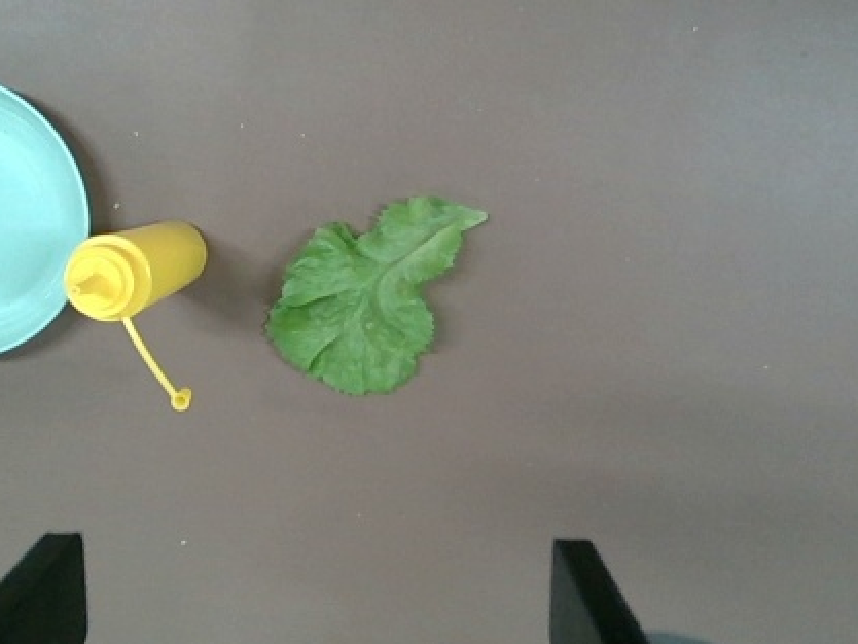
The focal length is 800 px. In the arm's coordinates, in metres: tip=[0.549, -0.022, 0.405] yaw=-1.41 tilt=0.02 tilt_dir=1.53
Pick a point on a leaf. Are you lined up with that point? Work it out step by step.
Leaf: pixel (352, 324)
Going straight down, the gripper lands at: (369, 290)
Offset right in the picture ≈ -0.013 m
Offset up in the picture ≈ -0.024 m
Picture right, in the arm's axes = (cos(yaw), sin(yaw)) = (cos(-1.41), sin(-1.41)) = (0.160, -0.987)
Picture up, in the arm's axes = (-sin(yaw), cos(yaw)) = (0.987, 0.160)
Move = offset right * picture right + offset up * picture up = -0.013 * (0.160, -0.987) + (-0.024) * (0.987, 0.160) = (-0.026, 0.009) m
Goal = tip + move = (0.549, -0.022) + (-0.026, 0.009) = (0.523, -0.013) m
Distance to move = sqrt((-0.026)^2 + 0.009^2) = 0.028 m
Lined up (within 0.02 m)? 0.028 >= 0.02, so no
